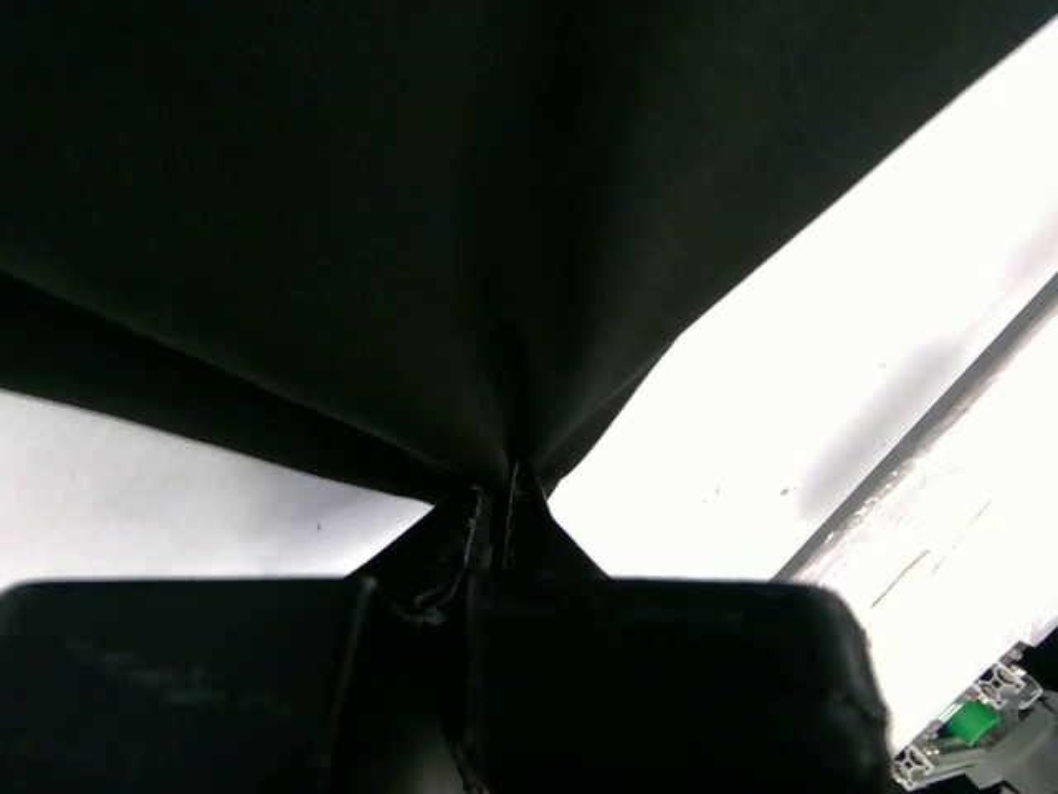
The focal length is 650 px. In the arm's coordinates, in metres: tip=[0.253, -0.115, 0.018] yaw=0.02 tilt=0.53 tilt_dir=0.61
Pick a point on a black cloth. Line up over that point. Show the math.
Black cloth: at (384, 243)
Where the gripper would land: (487, 452)
Offset right in the picture ≈ -0.019 m
Offset up in the picture ≈ 0.055 m
Picture right, in the arm's axes = (cos(yaw), sin(yaw)) = (cos(0.02), sin(0.02)) = (1.000, 0.020)
Picture up, in the arm's axes = (-sin(yaw), cos(yaw)) = (-0.020, 1.000)
Move = offset right × picture right + offset up × picture up = -0.019 × (1.000, 0.020) + 0.055 × (-0.020, 1.000) = (-0.020, 0.055) m
New position = tip + move = (0.253, -0.115) + (-0.020, 0.055) = (0.233, -0.060) m
Length of the move = √((-0.020)² + 0.055²) = 0.059 m
Lined up already (within 0.02 m)? 0.059 ≥ 0.02, so no
